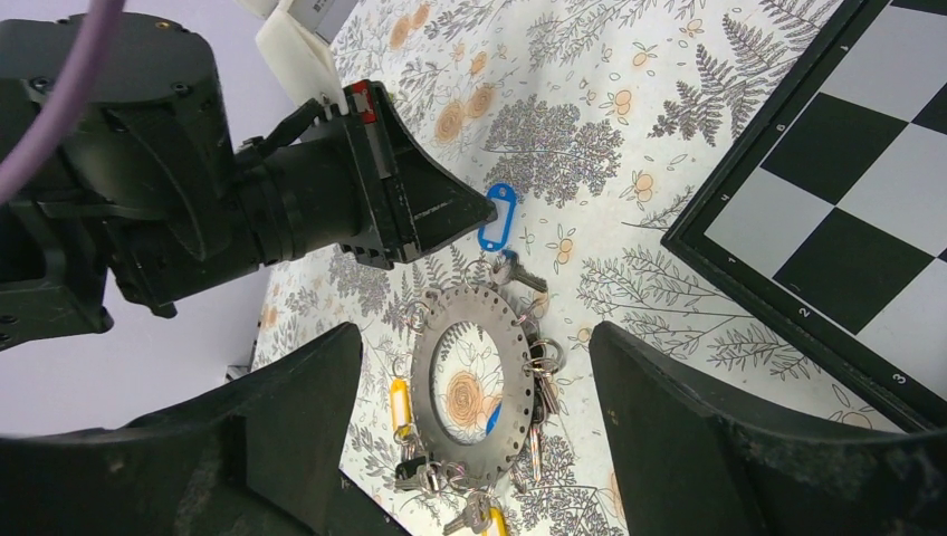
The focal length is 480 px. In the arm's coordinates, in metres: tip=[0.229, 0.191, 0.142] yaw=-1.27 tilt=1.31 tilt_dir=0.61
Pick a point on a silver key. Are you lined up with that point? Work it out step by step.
Silver key: at (507, 270)
Going straight down, the gripper lands at: (685, 364)
Gap right in the picture ≈ -0.118 m
Gap up in the picture ≈ 0.074 m
Picture right, in the arm's axes = (cos(yaw), sin(yaw)) = (cos(-1.27), sin(-1.27)) = (0.296, -0.955)
Picture up, in the arm's axes = (-sin(yaw), cos(yaw)) = (0.955, 0.296)
Move = gap right * picture right + gap up * picture up = -0.118 * (0.296, -0.955) + 0.074 * (0.955, 0.296) = (0.036, 0.135) m
New position = tip + move = (0.229, 0.191) + (0.036, 0.135) = (0.265, 0.326) m
Distance to move = sqrt(0.036^2 + 0.135^2) = 0.140 m
Lined up (within 0.02 m)? 0.140 >= 0.02, so no
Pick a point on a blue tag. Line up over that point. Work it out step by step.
Blue tag: at (495, 231)
Going straight down, the gripper lands at: (685, 364)
Gap right in the picture ≈ -0.128 m
Gap up in the picture ≈ 0.107 m
Picture right, in the arm's axes = (cos(yaw), sin(yaw)) = (cos(-1.27), sin(-1.27)) = (0.296, -0.955)
Picture up, in the arm's axes = (-sin(yaw), cos(yaw)) = (0.955, 0.296)
Move = gap right * picture right + gap up * picture up = -0.128 * (0.296, -0.955) + 0.107 * (0.955, 0.296) = (0.064, 0.154) m
New position = tip + move = (0.229, 0.191) + (0.064, 0.154) = (0.293, 0.345) m
Distance to move = sqrt(0.064^2 + 0.154^2) = 0.167 m
Lined up to begin with (within 0.02 m)? 0.167 >= 0.02, so no
